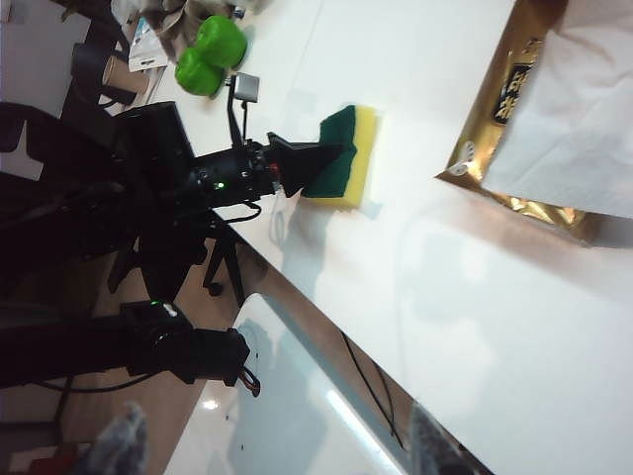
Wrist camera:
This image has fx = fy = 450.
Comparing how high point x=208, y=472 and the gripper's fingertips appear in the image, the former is lower.
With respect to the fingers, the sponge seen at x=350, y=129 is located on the right.
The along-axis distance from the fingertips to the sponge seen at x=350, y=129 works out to 40.4 cm.
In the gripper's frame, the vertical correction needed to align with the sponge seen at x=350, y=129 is 7.1 cm down.
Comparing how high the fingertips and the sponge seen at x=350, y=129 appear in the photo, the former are lower.
